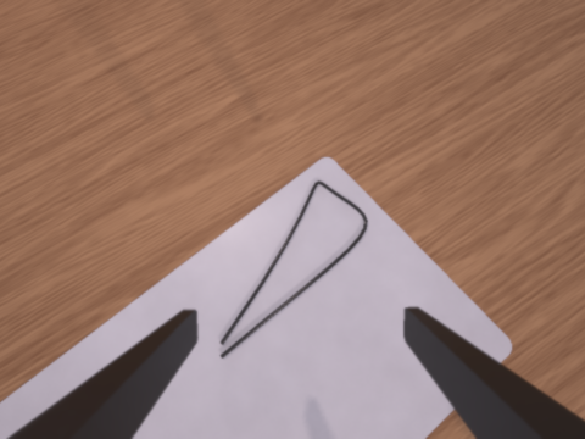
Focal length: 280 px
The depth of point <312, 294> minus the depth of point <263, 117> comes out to -6 cm.
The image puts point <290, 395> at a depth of 21 cm.
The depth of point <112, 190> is 27 cm.
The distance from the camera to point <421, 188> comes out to 25 cm.
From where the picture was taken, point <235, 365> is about 21 cm away.
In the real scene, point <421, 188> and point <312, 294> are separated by 13 cm, point to point.
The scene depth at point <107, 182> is 27 cm.
